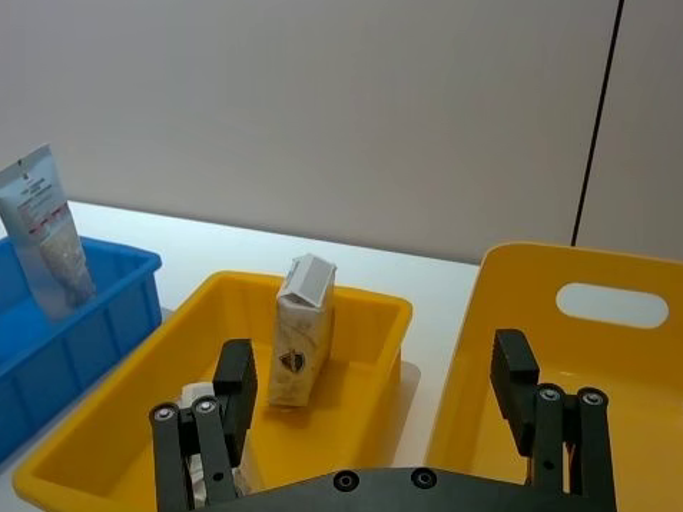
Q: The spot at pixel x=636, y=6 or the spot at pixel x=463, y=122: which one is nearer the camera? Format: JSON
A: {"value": "spot at pixel x=636, y=6"}
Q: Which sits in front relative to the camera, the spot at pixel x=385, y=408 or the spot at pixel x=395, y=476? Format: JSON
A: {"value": "spot at pixel x=395, y=476"}
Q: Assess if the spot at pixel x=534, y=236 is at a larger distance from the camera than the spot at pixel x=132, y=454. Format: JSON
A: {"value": true}
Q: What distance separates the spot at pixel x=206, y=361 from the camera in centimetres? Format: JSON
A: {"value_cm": 48.3}
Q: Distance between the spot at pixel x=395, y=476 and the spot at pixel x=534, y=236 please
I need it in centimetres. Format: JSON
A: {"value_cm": 52.5}
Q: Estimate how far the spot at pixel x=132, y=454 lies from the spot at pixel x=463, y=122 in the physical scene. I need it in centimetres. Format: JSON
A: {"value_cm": 41.7}
